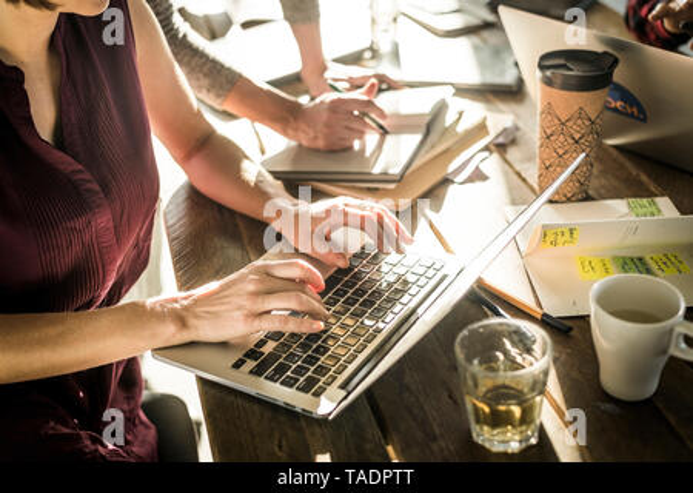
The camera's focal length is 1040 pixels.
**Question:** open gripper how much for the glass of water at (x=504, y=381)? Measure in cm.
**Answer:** 6.3 centimetres

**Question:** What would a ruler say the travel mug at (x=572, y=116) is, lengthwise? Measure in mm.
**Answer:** 147 millimetres

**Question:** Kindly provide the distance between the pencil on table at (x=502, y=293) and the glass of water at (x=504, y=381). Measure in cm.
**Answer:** 16.5 centimetres

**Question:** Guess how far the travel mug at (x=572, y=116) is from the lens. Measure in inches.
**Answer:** 39.5 inches

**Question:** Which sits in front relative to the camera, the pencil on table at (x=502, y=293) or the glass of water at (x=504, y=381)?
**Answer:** the glass of water

